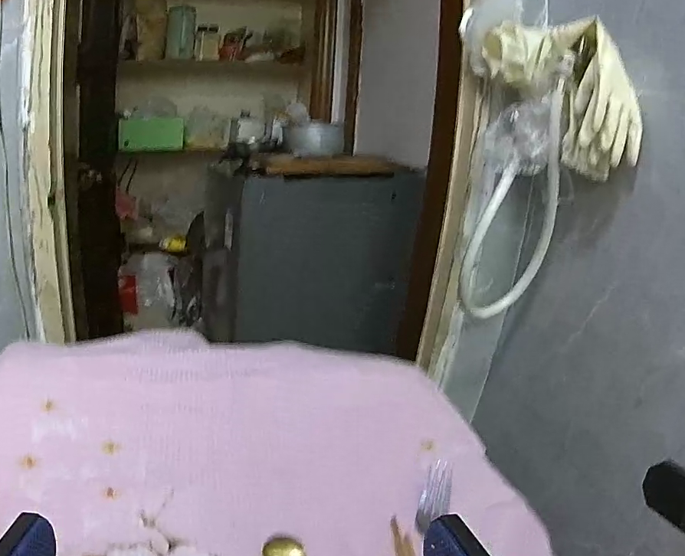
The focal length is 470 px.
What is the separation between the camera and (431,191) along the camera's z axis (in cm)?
92.1

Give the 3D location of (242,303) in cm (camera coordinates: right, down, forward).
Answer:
(-24.0, 6.1, 112.3)

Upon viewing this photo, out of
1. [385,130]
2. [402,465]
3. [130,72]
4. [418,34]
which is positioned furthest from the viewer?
[130,72]

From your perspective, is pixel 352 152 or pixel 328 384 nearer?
pixel 328 384

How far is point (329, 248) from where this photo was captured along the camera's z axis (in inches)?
46.18

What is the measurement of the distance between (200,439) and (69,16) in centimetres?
70.1

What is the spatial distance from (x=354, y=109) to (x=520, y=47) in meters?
1.22

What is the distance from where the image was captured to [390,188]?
120.1 centimetres

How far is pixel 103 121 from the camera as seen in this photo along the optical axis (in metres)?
1.36

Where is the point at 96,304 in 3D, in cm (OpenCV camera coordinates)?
(-80.2, 6.3, 140.9)

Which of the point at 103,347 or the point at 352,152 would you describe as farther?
the point at 352,152

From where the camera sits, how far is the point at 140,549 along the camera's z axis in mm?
235

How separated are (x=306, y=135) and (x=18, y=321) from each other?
98.0 cm

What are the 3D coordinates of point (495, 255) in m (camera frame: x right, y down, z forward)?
(0.290, -0.053, 0.866)

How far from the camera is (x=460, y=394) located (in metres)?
0.96

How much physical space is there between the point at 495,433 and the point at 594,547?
34.1 cm

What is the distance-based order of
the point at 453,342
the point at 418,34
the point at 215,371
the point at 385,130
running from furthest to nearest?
1. the point at 385,130
2. the point at 418,34
3. the point at 453,342
4. the point at 215,371

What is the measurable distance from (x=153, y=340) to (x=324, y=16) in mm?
1728

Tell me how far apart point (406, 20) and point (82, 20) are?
0.98m

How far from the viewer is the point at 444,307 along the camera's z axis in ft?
2.96

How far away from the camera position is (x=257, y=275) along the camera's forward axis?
1116 mm

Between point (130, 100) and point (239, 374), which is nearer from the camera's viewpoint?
point (239, 374)

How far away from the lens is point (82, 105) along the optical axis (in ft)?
4.14
